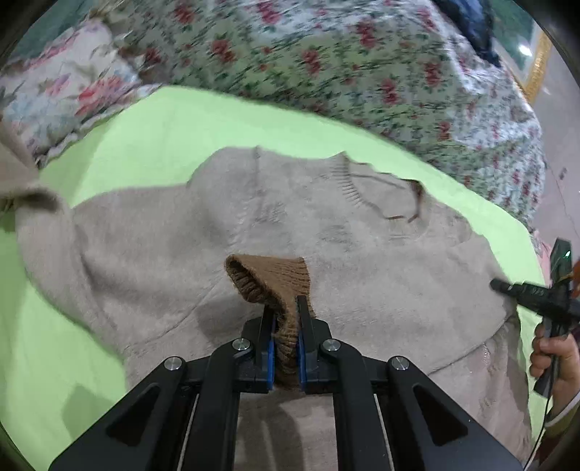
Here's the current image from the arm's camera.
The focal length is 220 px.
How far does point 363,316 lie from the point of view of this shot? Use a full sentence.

Point 363,316 has a depth from the camera of 16.0 centimetres.

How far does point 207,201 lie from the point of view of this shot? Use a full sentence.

Point 207,201 has a depth from the camera of 17.0 centimetres.

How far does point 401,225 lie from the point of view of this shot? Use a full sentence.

Point 401,225 has a depth from the camera of 24.9 centimetres.

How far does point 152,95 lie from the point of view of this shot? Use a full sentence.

Point 152,95 has a depth from the camera of 24.6 centimetres.

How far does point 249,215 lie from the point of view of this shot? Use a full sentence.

Point 249,215 has a depth from the camera of 17.6 centimetres.

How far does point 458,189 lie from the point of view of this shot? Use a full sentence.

Point 458,189 has a depth from the camera of 39.2 centimetres.

